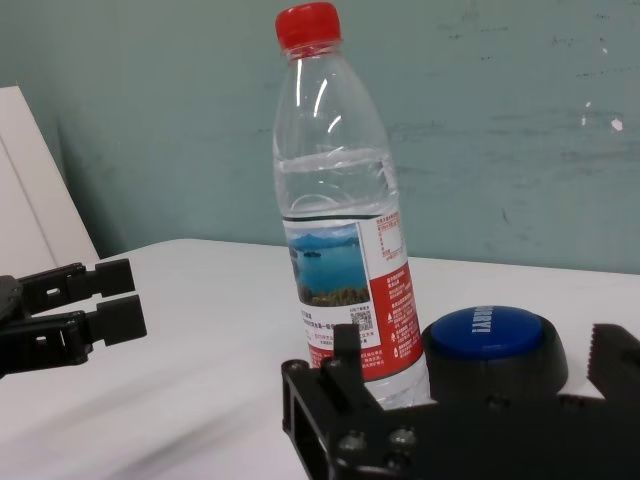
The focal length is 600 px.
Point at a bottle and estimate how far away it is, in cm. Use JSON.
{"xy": [336, 185], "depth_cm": 29.3}
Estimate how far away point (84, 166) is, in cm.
121.7
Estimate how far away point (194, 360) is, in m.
0.480
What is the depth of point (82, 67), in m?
1.099
